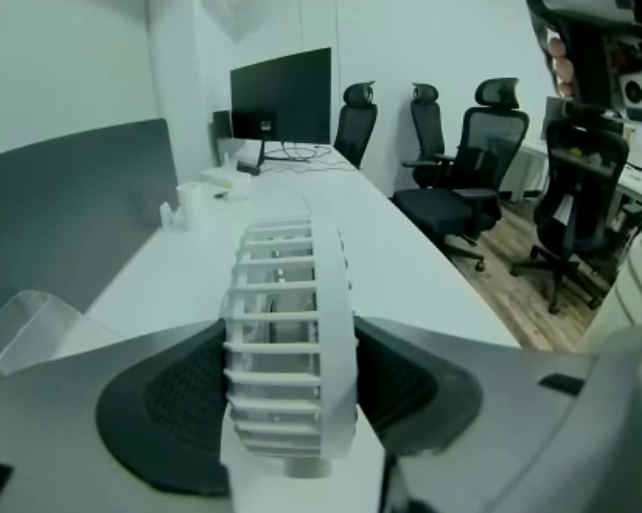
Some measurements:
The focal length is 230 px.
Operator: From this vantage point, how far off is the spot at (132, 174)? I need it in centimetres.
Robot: 34.2 centimetres
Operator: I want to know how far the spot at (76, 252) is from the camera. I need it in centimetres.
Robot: 23.2 centimetres
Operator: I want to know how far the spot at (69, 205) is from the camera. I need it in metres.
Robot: 0.206 metres
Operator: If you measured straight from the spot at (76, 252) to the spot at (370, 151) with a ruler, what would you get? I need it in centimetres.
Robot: 215.6 centimetres
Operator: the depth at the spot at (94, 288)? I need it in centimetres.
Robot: 27.3 centimetres
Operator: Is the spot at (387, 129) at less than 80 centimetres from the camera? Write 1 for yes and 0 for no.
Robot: 0
